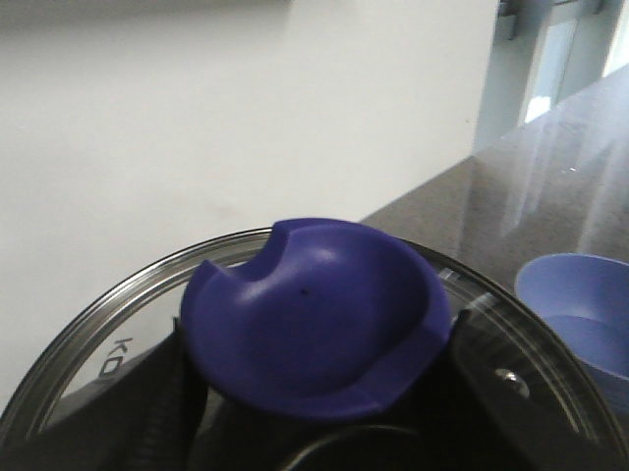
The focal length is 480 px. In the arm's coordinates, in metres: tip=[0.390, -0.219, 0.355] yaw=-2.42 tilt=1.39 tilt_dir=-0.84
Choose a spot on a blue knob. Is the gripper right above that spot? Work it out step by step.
Blue knob: pixel (314, 318)
Going straight down, the gripper lands at: (313, 353)
Error right in the picture: about 0.000 m
Error up in the picture: about 0.009 m
Picture right, in the arm's axes = (cos(yaw), sin(yaw)) = (cos(-2.42), sin(-2.42)) = (-0.751, -0.661)
Picture up, in the arm's axes = (-sin(yaw), cos(yaw)) = (0.661, -0.751)
Move = error right * picture right + error up * picture up = 0.000 * (-0.751, -0.661) + 0.009 * (0.661, -0.751) = (0.006, -0.007) m
New position = tip + move = (0.390, -0.219) + (0.006, -0.007) = (0.396, -0.226) m
Distance to move = sqrt(0.006^2 + (-0.007)^2) = 0.009 m
Lined up (within 0.02 m)? 0.009 < 0.02, so yes
